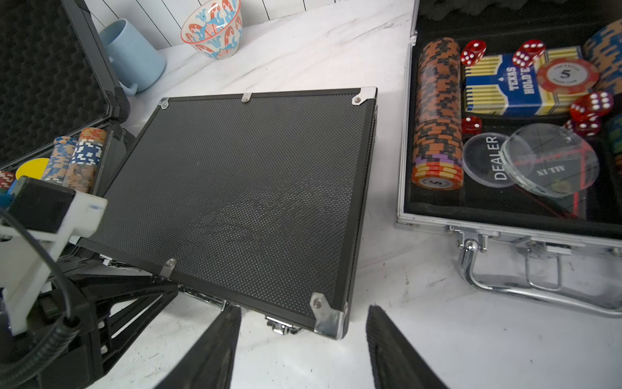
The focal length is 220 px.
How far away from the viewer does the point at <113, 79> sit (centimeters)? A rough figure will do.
37 centimeters
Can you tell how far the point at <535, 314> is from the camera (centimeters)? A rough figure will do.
17 centimeters
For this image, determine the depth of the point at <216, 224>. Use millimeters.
207 millimeters
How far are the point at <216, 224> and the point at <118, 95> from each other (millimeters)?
332 millimeters
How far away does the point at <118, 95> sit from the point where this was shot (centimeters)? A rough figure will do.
37 centimeters
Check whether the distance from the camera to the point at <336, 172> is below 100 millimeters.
no
